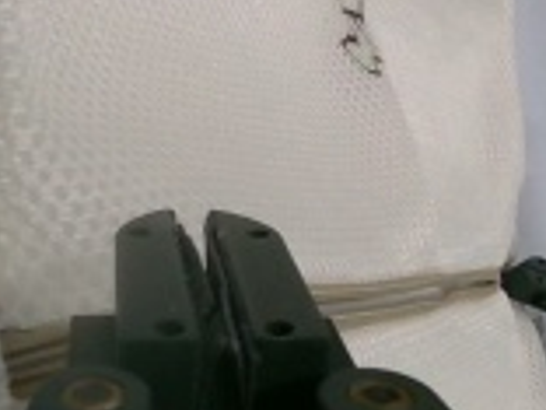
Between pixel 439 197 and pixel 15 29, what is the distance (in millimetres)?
253

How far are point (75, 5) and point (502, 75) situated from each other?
13.03 inches

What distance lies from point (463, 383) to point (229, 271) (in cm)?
30.1

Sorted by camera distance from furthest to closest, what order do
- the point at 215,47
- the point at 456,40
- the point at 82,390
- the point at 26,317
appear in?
the point at 456,40 > the point at 215,47 > the point at 26,317 > the point at 82,390

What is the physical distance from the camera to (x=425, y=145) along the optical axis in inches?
14.09

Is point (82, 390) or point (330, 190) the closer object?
point (82, 390)

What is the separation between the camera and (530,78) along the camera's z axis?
556mm

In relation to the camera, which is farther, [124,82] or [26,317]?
[124,82]

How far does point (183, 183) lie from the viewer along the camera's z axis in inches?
7.86

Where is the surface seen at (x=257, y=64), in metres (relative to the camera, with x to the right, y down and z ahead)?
(-0.006, -0.042, 0.236)

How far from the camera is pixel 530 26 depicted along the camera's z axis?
1.868 ft

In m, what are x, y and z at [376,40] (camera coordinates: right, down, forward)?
(0.039, -0.065, 0.315)

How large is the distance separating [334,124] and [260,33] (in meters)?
0.052

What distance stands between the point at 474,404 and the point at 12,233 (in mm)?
293

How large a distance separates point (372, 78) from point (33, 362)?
0.210 metres

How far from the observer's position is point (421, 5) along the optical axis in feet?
1.185

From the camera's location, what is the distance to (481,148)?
41.7cm

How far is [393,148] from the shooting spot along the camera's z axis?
1.064 feet

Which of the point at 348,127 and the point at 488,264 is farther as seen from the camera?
the point at 488,264

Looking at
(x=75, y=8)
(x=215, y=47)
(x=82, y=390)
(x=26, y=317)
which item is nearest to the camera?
(x=82, y=390)

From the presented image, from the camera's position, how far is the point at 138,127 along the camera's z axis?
0.607ft

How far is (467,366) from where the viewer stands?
1.246 feet

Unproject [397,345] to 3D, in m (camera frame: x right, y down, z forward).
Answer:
(0.047, 0.056, 0.315)
